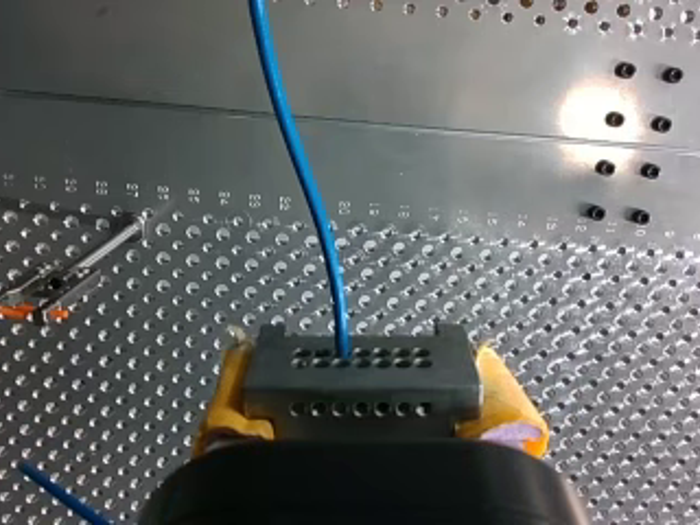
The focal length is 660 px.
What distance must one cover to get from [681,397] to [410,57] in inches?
12.32

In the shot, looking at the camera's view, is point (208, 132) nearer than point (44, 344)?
Yes

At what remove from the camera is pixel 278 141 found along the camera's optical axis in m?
0.427

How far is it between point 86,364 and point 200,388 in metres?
0.082

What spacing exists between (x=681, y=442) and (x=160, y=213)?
1.361ft

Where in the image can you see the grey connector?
(359,379)

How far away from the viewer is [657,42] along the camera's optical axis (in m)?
0.412

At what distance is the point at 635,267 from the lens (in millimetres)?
455

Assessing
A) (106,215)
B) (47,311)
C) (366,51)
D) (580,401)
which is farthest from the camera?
(580,401)

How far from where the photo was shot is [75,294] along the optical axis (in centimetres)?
31.3

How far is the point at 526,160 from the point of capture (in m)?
0.432

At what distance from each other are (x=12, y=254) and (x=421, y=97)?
29.2cm

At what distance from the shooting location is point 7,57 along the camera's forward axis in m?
0.412

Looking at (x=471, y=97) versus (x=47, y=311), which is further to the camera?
(x=471, y=97)

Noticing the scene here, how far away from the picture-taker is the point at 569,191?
1.438 ft

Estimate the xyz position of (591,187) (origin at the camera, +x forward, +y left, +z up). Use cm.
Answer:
(43.7, -16.0, 5.0)

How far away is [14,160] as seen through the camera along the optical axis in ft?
1.410

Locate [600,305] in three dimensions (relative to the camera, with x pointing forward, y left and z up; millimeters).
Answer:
(461, -175, -30)
